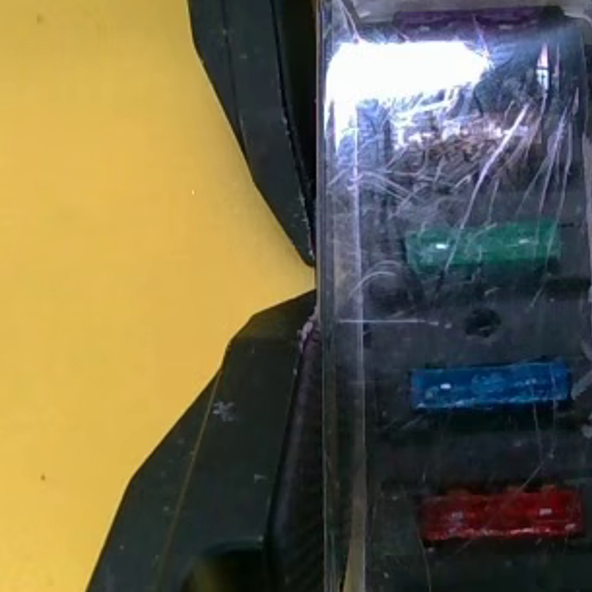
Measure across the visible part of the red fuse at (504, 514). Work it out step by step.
Actual size ≈ 1.8 cm
Edge pixels: (419, 518), (580, 511)
Size in the image = √((580 − 419)² + (518 − 511)²) = 161 px
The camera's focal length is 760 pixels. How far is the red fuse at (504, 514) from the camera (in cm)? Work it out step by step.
Depth = focal length × actual size ÷ size in the image = 760 × 1.8 ÷ 161 = 8.5 cm
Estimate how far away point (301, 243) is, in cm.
12.5
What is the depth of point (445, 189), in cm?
9.4
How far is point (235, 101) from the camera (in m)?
0.12
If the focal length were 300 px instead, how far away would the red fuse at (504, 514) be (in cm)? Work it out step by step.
Depth = focal length × actual size ÷ size in the image = 300 × 1.8 ÷ 161 = 3.4 cm
